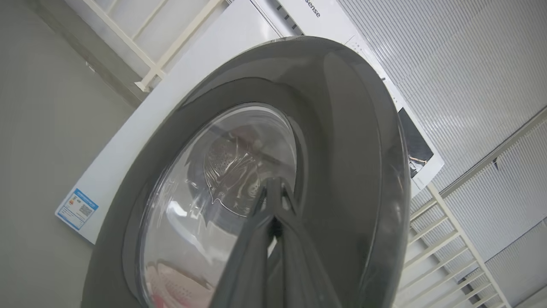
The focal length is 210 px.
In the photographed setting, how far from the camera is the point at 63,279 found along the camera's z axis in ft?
1.436

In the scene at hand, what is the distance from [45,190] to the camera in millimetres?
547

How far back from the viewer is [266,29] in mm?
412

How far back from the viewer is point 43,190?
54.6 cm
